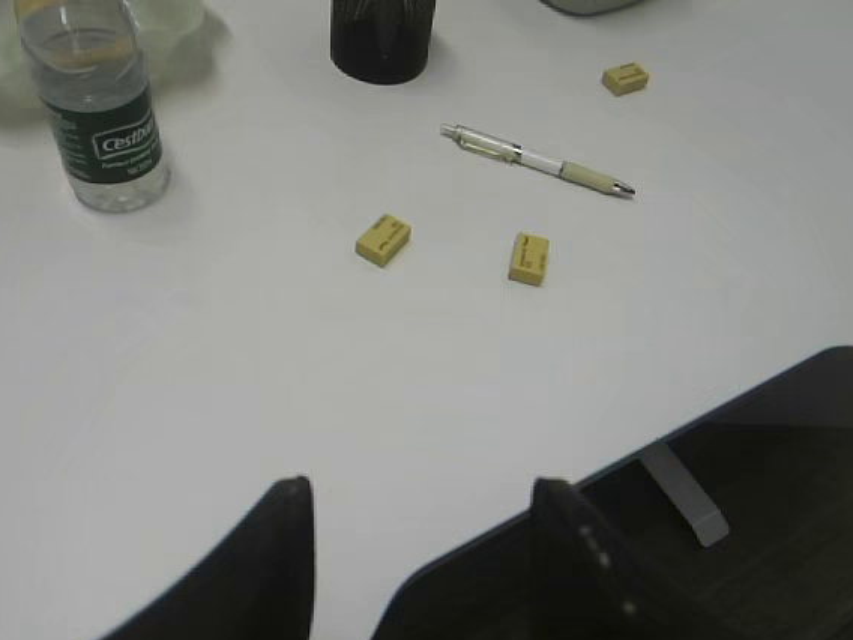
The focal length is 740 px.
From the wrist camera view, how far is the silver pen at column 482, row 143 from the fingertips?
442 mm, roughly.
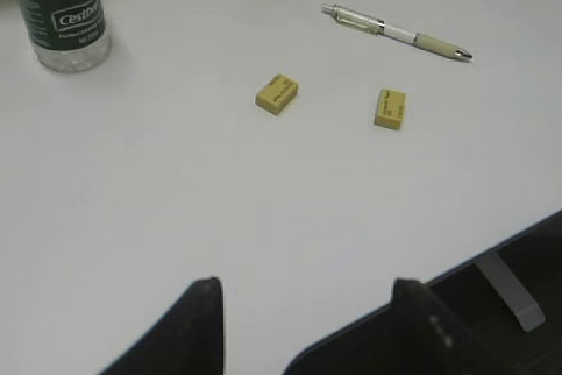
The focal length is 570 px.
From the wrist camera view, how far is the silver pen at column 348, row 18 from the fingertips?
450 mm, roughly.
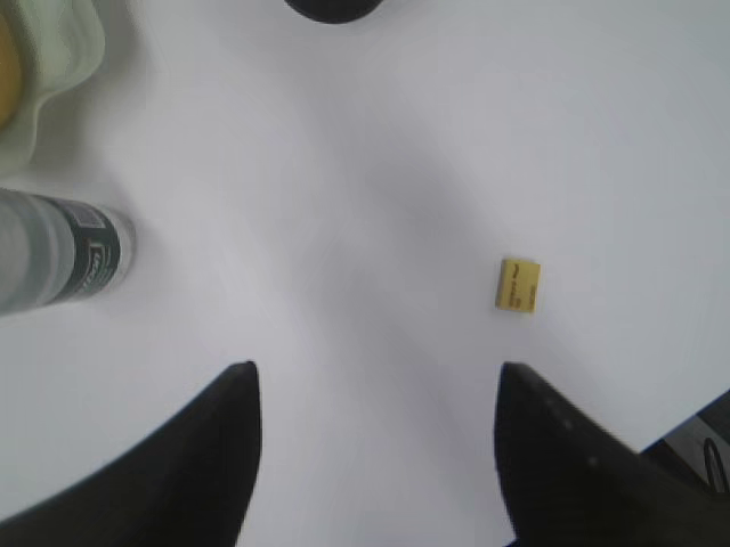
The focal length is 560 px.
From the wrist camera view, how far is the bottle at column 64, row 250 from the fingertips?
198 mm, roughly.
